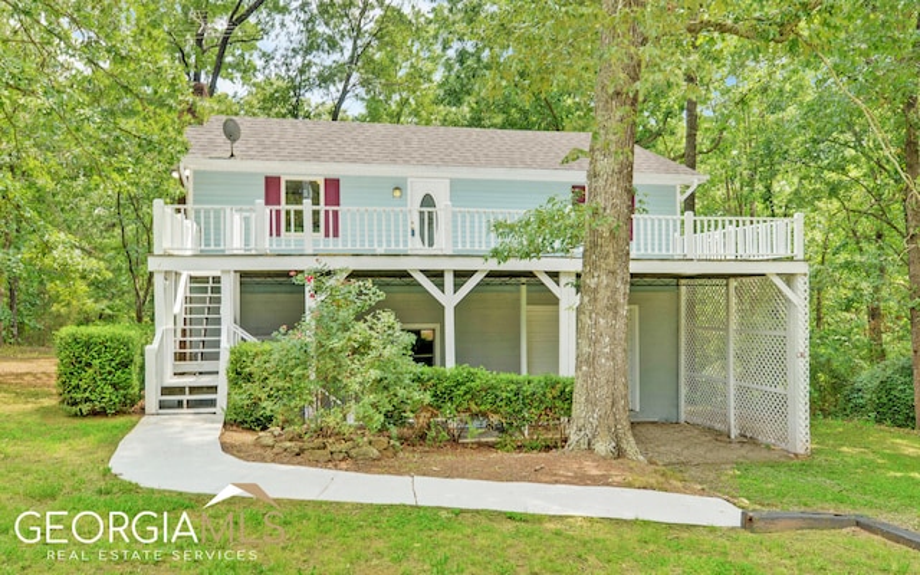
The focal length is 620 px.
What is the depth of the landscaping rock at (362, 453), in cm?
711.7
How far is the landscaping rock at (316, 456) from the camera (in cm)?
700.0
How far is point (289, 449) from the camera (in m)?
7.191
